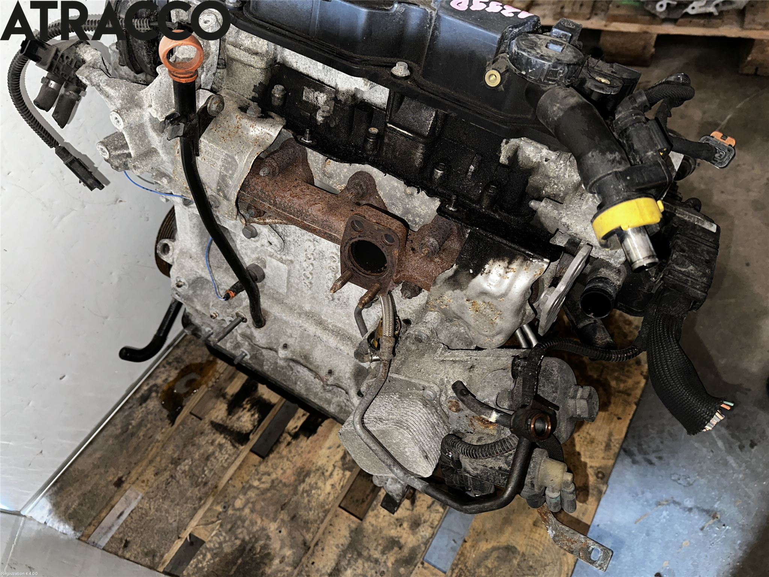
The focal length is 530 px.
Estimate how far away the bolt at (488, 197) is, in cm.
49.2
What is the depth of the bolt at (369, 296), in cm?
59.6
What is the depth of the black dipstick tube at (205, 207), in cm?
60.6
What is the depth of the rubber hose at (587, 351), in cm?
63.2
